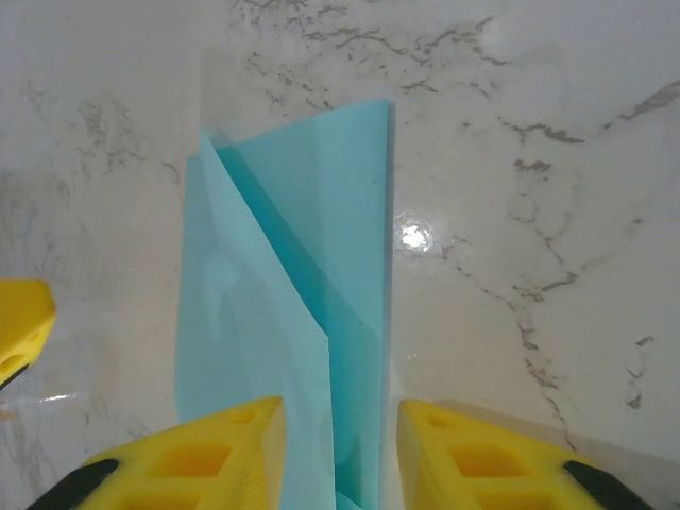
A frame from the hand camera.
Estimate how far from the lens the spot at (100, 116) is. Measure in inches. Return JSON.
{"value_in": 8.9}
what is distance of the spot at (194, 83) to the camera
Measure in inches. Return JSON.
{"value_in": 6.4}
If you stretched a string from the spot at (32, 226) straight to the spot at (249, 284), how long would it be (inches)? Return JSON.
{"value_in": 10.2}
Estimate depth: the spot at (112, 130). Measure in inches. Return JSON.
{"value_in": 8.4}
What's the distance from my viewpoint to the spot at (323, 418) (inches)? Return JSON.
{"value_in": 4.4}
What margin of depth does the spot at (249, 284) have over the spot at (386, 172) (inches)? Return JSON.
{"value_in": 1.2}
